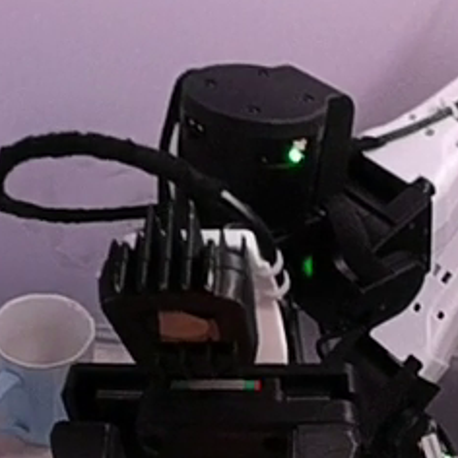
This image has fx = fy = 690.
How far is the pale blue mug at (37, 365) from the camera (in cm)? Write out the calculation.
Actual size ≈ 12.2 cm
Endpoints: (28, 441), (46, 295)
Size in the image = √((46 - 28)² + (441 - 295)²) = 147 px
Distance = focal length · actual size / size in the image = 690 · 12.2 / 147 = 57.3 cm
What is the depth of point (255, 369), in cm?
22.1
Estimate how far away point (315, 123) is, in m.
0.247
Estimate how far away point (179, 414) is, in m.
0.212
